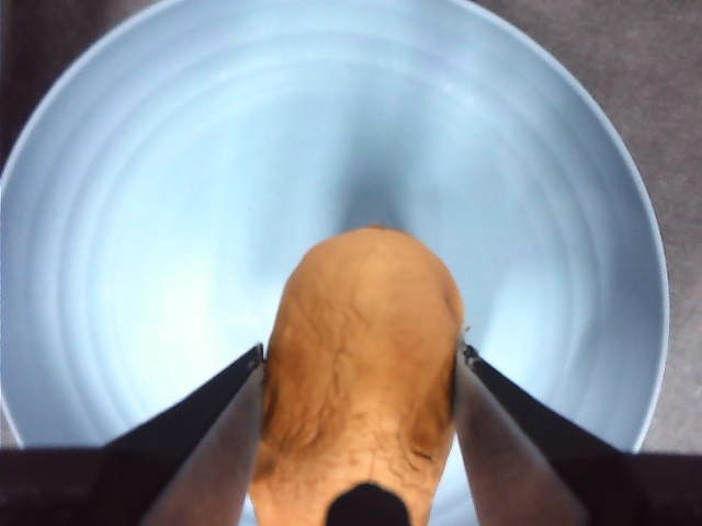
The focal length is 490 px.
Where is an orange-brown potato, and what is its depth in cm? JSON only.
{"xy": [369, 322], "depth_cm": 10.8}
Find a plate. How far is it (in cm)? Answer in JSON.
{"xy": [225, 134], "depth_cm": 15.4}
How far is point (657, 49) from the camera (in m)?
0.151
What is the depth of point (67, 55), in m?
0.158
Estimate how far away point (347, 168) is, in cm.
15.6
